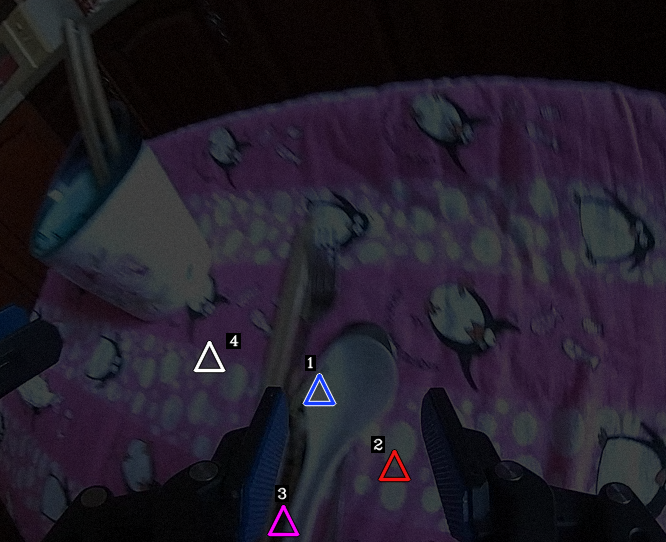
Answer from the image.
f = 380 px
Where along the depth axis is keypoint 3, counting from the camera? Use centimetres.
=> 16.3 centimetres
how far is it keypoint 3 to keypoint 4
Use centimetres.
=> 12.2 centimetres
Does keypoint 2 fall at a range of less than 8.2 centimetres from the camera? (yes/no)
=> no
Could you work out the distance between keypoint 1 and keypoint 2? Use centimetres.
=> 5.9 centimetres
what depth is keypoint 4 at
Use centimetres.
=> 24.6 centimetres
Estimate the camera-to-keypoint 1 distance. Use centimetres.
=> 20.0 centimetres
